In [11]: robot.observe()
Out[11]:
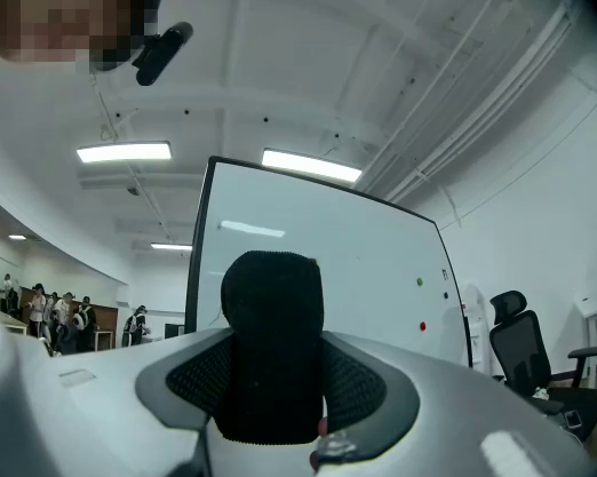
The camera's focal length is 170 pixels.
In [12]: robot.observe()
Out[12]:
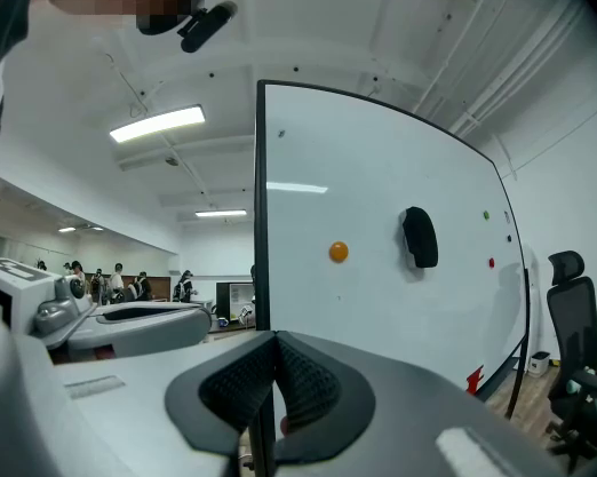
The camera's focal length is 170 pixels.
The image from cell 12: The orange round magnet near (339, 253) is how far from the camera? Somewhere near 27.6 centimetres.
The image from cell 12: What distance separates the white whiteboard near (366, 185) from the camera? That's 33.3 centimetres.
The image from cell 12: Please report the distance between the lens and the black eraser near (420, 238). I'd estimate 28.7 centimetres.
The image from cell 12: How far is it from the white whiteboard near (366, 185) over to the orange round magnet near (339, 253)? They're about 15.8 centimetres apart.
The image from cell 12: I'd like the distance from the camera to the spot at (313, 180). 30.7 centimetres or so.
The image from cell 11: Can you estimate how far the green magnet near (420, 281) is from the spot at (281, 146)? I'd say 272.3 centimetres.
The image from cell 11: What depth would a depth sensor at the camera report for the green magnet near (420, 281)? Its depth is about 60.9 centimetres.
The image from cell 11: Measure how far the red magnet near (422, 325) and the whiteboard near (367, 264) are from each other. 33.2 centimetres
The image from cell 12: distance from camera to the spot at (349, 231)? Maybe 29.5 centimetres.
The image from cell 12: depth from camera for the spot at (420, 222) That's 29.5 centimetres.
